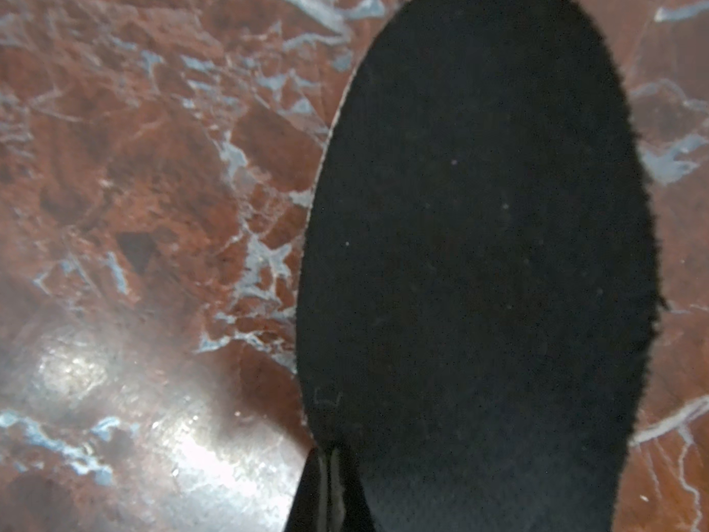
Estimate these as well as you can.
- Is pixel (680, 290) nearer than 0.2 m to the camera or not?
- Yes
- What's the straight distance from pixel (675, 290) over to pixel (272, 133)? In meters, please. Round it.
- My estimate is 0.12 m.
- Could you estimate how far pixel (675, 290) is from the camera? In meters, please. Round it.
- 0.11 m or so.
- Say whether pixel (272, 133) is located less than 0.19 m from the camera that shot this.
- Yes
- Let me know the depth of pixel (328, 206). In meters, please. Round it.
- The depth is 0.08 m.
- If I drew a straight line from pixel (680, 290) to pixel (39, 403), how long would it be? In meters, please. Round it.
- About 0.18 m apart.
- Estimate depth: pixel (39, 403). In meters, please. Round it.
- Maybe 0.08 m.
